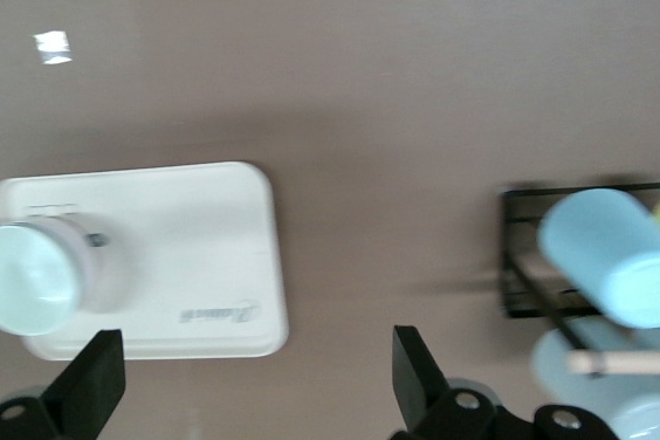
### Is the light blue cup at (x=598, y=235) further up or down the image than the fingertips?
up

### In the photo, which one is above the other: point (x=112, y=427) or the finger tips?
the finger tips

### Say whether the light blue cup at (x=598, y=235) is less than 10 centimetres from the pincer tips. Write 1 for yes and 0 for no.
0

